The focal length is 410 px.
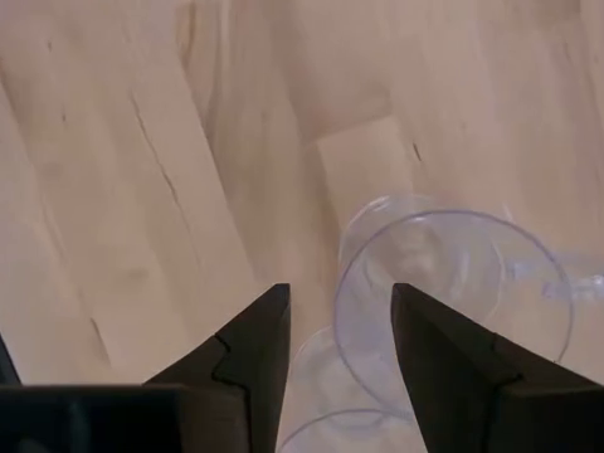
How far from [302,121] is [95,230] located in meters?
0.121

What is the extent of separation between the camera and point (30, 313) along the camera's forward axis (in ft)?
0.743

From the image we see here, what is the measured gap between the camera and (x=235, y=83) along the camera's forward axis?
198 millimetres

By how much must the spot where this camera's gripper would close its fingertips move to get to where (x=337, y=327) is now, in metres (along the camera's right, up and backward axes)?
(0.006, -0.034, -0.106)

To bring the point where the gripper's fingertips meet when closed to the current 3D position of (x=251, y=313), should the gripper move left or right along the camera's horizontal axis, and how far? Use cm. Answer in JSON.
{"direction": "left", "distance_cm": 2.4}

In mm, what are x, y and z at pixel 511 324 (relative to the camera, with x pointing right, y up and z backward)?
(108, -50, -209)

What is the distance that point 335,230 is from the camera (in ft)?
0.679

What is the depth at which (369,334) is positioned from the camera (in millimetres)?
215

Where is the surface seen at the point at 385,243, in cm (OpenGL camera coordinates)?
(4.2, -0.8, -20.6)

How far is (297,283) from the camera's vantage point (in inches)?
8.38

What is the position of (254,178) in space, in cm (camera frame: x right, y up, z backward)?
(-2.3, 2.4, -20.5)

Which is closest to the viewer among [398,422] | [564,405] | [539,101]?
[564,405]

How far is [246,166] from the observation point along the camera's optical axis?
204 millimetres

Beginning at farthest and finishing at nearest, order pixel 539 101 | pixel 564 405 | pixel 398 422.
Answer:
pixel 398 422, pixel 539 101, pixel 564 405

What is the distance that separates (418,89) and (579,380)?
0.160 meters

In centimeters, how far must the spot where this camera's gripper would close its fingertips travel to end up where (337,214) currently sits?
10.0

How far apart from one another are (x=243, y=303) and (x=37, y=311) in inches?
4.51

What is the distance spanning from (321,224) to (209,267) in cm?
6.2

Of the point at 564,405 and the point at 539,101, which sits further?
the point at 539,101

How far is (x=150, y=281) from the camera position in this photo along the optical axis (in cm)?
21.8

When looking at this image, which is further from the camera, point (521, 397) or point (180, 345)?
point (180, 345)

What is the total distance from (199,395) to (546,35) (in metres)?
0.214

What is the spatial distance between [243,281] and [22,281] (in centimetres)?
12.1

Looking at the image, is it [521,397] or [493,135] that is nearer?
[521,397]

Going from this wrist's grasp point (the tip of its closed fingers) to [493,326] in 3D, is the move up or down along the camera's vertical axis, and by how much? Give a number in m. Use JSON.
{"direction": "down", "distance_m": 0.033}

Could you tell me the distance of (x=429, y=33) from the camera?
0.188 meters

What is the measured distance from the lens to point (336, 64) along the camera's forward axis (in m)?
0.193
